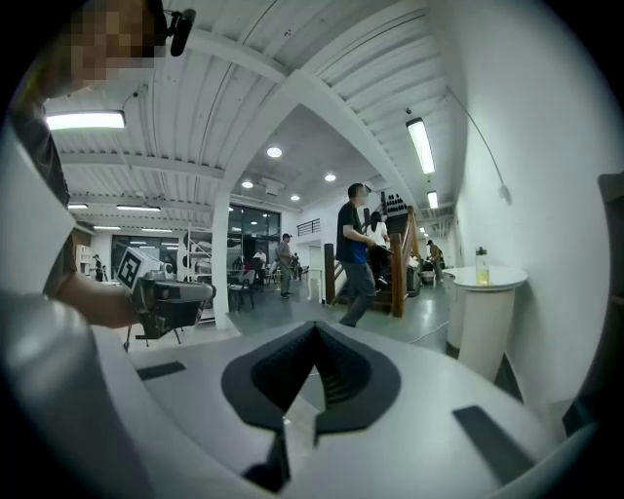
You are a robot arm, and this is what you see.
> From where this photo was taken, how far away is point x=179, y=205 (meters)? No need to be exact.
The depth is 3.17 m.
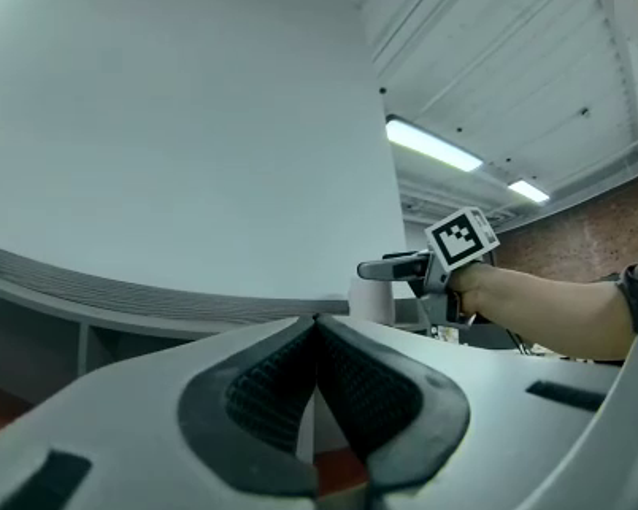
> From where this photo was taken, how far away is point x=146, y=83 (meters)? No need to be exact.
The depth is 0.42 m.
